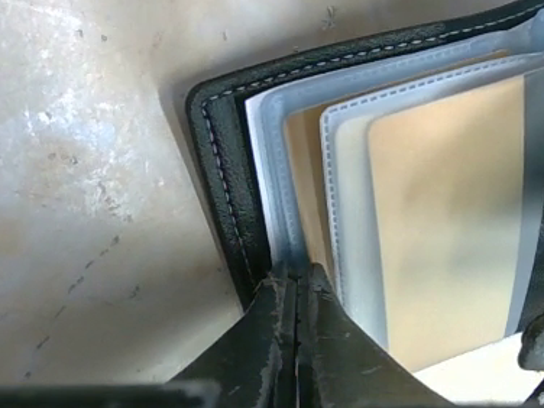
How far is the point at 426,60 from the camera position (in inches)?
5.23

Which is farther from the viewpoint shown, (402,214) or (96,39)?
(402,214)

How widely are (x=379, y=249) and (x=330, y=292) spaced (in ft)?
0.07

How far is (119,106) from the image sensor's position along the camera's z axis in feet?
0.39

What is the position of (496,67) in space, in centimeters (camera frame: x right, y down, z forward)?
(4.7, -2.8, 12.8)

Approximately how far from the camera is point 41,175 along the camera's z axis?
0.365 feet

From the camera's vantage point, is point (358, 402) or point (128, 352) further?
point (128, 352)

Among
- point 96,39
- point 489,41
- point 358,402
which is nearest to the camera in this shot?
point 358,402

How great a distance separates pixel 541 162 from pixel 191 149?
78mm

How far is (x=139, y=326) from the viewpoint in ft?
0.43

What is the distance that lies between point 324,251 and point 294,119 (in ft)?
0.10

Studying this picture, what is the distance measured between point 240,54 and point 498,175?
63mm

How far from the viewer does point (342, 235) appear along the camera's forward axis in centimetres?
13.5

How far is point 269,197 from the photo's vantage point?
137 mm

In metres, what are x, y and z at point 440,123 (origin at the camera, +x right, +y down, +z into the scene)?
(0.035, -0.016, 0.126)

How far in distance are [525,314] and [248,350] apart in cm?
10.2

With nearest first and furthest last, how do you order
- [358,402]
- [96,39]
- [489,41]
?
[358,402], [96,39], [489,41]

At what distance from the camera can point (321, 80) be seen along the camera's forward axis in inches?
5.15

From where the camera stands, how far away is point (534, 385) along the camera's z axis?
27.4cm

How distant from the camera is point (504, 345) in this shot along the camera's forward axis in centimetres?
24.7

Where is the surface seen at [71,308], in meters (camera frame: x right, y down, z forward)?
(-0.038, 0.020, 0.119)

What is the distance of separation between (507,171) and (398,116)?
32 mm
